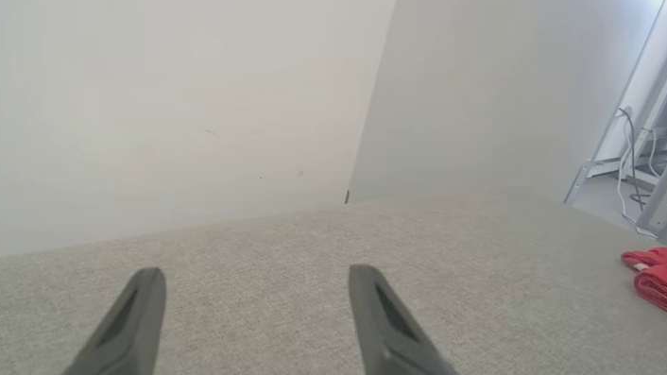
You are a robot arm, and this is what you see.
Which is further into the scene, the spot at 576,110 or the pale wall at pixel 20,65? Answer in a sentence.

For the spot at 576,110 versus the pale wall at pixel 20,65, the deeper object is the spot at 576,110.

Which is further into the scene, the spot at 103,56 or the spot at 459,97? Answer in a sentence.

For the spot at 103,56 versus the spot at 459,97, the deeper object is the spot at 459,97.

Which is further into the scene, the spot at 471,326 or the spot at 268,332? Answer in a sentence.

For the spot at 471,326 versus the spot at 268,332, the deeper object is the spot at 471,326.

Which is further into the scene, the spot at 237,244 or the spot at 501,219? Answer in a sentence.

For the spot at 237,244 versus the spot at 501,219, the deeper object is the spot at 501,219.

The pale wall at pixel 20,65 is how far from the spot at 471,326? Answer in a sentence.

The straight-line distance between the spot at 471,326 and the pale wall at pixel 20,65 is 39.6 cm.

